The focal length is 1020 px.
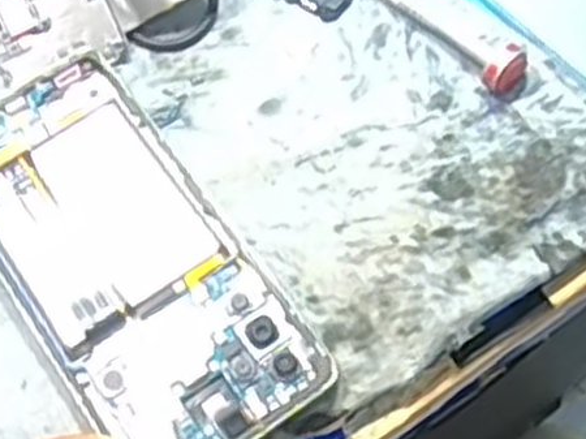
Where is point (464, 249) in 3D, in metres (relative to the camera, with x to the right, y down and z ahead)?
(0.057, 0.010, 0.346)

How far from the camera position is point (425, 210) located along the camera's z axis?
1.160 feet

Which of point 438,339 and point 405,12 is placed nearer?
point 438,339

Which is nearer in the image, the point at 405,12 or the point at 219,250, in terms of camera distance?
the point at 219,250

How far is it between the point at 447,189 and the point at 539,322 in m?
0.06

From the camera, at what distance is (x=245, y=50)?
0.39 metres

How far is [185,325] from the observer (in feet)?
1.09

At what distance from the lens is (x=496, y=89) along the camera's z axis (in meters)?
0.37

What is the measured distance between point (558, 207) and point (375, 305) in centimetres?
7.4

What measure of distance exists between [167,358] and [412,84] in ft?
0.45

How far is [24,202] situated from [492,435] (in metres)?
0.32

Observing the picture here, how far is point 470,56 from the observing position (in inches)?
14.68

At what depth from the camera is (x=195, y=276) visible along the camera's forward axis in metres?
0.34

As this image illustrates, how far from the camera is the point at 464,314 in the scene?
1.097 ft

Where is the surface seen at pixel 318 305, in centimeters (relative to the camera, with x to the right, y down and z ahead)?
(0.8, 2.9, 34.0)

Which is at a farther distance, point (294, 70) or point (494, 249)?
point (294, 70)

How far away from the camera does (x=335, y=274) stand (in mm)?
342

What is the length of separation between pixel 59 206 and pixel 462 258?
13.9 centimetres

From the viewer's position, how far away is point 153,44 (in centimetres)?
39.0

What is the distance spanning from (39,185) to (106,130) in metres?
0.03

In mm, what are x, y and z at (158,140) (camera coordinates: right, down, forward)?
(-49, -29, 366)
